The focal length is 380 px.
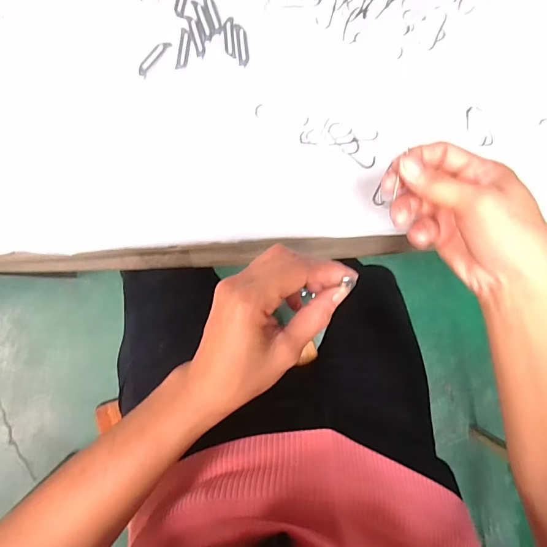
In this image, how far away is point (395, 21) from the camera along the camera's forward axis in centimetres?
35.1

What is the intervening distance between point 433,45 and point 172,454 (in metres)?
0.41

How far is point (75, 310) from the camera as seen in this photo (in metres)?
1.04

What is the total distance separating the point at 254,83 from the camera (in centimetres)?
33.8

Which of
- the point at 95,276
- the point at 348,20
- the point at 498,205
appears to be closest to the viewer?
the point at 498,205

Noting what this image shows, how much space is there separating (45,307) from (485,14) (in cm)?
111.3

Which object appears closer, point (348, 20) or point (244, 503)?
point (244, 503)

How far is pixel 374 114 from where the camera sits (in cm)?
34.6

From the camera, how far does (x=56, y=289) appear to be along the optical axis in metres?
1.02

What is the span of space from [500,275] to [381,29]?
0.26 metres

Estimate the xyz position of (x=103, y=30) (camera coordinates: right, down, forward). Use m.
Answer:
(-0.145, -0.206, 0.324)

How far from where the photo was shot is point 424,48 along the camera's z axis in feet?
1.16

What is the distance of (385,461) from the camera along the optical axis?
1.041 feet

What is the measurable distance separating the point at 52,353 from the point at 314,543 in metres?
1.01

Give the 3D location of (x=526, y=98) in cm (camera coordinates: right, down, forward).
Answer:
(24.0, -16.6, 36.0)

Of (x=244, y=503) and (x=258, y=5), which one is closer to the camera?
(x=244, y=503)

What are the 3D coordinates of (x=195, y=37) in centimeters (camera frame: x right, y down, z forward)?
(-6.8, -20.6, 33.3)

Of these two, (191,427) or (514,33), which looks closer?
(191,427)

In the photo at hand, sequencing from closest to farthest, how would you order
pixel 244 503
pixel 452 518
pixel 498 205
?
pixel 498 205 → pixel 244 503 → pixel 452 518

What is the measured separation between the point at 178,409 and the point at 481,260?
0.21 m

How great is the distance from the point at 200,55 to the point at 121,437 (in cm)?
31.3

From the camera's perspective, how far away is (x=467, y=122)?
35.2 cm

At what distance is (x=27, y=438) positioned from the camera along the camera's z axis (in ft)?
3.46
